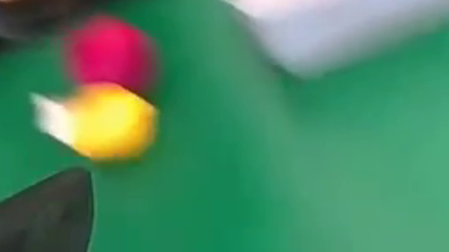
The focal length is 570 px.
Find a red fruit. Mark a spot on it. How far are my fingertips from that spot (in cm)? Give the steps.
Where the fingertips would meet: at (295, 194), depth: about 10.9 cm
Red fruit: at (108, 43), depth: about 46.7 cm
Ahead = object depth - fingertip depth = 46.7 - 10.9 = 35.8 cm
Right of the fingertips: about -11.8 cm
Down from the fingertips: about -6.2 cm
Straight-line distance = sqrt(ahead^2 + right^2 + down^2) = sqrt(35.8^2 + (-11.8)^2 + (-6.2)^2) = 38.2 cm
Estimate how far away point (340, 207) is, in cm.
38.4
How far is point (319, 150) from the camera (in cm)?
41.4
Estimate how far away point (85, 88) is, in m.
0.476
